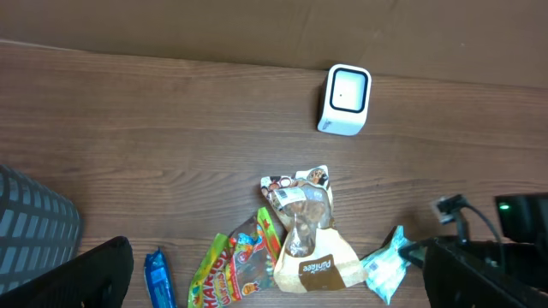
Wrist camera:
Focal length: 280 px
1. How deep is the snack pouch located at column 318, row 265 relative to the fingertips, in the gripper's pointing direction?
27.2 centimeters
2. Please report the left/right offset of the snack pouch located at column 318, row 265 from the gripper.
Right 7.3 centimeters
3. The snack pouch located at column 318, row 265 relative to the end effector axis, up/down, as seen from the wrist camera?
Down 30.7 centimeters
